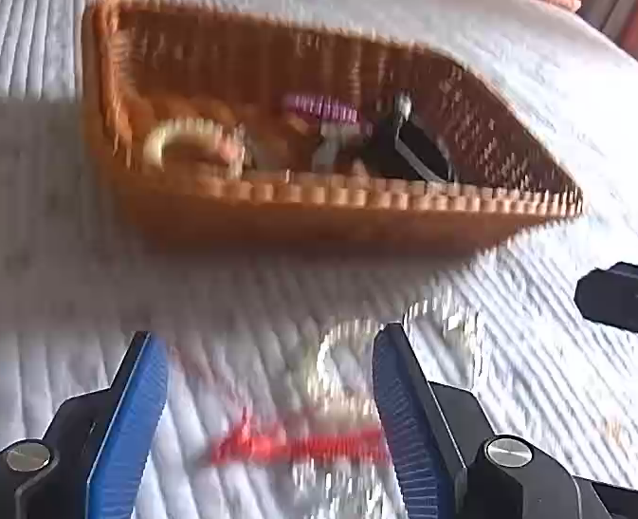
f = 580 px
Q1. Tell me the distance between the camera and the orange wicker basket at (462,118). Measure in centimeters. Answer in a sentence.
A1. From where the picture was taken, the orange wicker basket at (462,118) is about 41.4 cm away.

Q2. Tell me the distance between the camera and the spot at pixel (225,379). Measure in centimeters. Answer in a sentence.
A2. From where the picture was taken, the spot at pixel (225,379) is about 23.0 cm away.

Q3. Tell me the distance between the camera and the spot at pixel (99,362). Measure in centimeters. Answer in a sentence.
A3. From where the picture was taken, the spot at pixel (99,362) is about 21.3 cm away.

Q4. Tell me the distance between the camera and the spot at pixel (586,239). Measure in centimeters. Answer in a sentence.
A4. From where the picture was taken, the spot at pixel (586,239) is about 42.8 cm away.

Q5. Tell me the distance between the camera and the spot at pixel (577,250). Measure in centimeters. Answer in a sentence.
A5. From where the picture was taken, the spot at pixel (577,250) is about 40.9 cm away.

